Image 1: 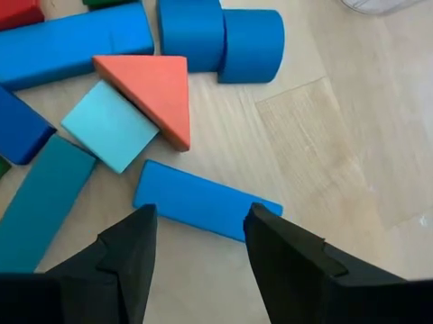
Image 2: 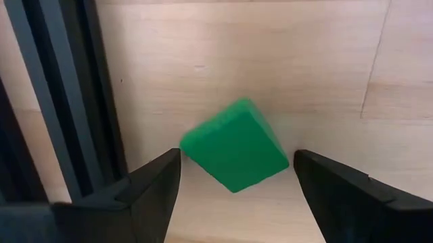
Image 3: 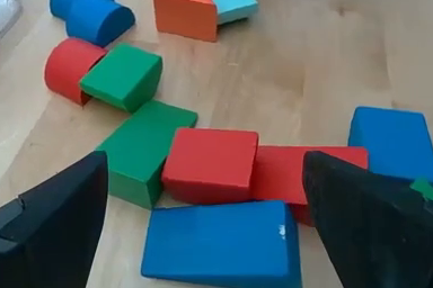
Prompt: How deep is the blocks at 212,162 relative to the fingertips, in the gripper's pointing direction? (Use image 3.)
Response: 0.041 m ahead.

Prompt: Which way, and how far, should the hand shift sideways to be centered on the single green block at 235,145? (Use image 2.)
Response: Maybe 0.003 m left.

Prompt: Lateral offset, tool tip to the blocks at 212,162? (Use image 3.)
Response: 0.008 m right, approximately.

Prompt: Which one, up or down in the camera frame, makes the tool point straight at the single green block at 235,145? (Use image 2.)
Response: Nudge it up.

